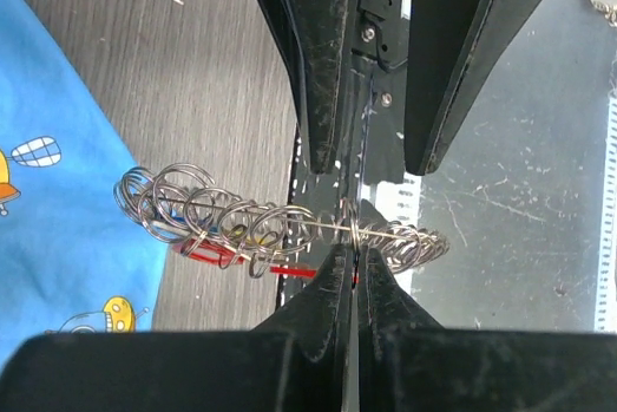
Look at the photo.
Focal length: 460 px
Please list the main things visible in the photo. Black gripper, coiled metal wire, blue printed fabric, grey surfaces
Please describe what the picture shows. A black gripper is positioned at a bundle of looped silvery wire above a wood-grain surface and a scratched grey surface, with blue cartoon-print fabric at the left.
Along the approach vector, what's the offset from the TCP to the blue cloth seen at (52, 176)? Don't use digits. eight centimetres
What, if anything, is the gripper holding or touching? The gripper is holding a bundle of coiled silvery metal wire.
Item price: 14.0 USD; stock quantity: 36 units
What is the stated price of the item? The stated price of the item is 14.0 USD.
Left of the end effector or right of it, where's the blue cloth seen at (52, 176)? left
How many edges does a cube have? Twelve edges
